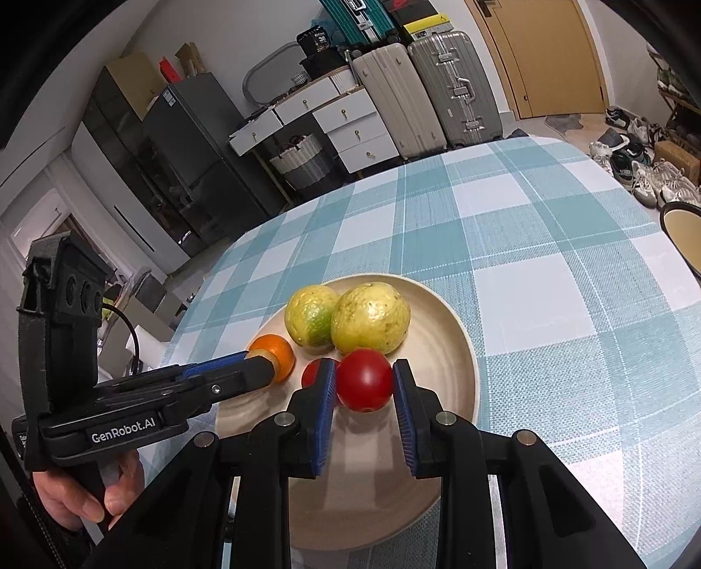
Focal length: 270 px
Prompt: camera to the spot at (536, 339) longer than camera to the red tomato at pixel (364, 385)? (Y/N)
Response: Y.

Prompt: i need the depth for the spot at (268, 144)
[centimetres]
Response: About 170.9 cm.

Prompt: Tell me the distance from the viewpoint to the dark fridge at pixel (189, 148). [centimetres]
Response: About 142.2 cm.

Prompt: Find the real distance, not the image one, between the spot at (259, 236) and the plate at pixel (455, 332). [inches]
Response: About 17.6 in.

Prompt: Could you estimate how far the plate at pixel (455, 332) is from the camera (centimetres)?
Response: About 14.5 cm.

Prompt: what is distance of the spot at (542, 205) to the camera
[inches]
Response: About 8.0 in.

